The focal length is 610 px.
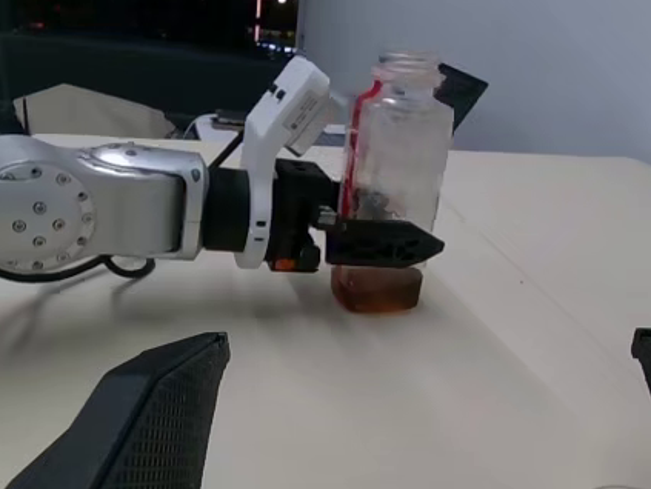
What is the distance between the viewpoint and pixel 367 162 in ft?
1.20

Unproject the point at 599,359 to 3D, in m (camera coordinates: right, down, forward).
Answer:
(0.188, 0.078, 0.395)

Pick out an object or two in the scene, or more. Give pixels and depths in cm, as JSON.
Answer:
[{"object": "little brown drink", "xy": [376, 286], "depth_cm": 40.9}]

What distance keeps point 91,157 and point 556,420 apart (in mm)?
291

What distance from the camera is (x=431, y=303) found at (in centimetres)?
43.7

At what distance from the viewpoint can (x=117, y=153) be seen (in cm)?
34.1

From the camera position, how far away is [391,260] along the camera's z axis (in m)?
0.39

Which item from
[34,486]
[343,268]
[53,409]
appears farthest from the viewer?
[343,268]

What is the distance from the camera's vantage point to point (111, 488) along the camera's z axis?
6.1 centimetres

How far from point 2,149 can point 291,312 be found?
187mm

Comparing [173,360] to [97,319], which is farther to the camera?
[97,319]

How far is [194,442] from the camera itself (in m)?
0.09

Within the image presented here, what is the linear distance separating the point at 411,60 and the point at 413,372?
0.592 ft

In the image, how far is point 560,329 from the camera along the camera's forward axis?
1.395 feet

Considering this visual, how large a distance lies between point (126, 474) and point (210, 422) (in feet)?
0.10

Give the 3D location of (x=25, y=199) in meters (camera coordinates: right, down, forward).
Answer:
(-0.143, -0.021, 0.302)

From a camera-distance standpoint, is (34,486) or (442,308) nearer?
(34,486)

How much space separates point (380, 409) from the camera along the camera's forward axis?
32.3 centimetres
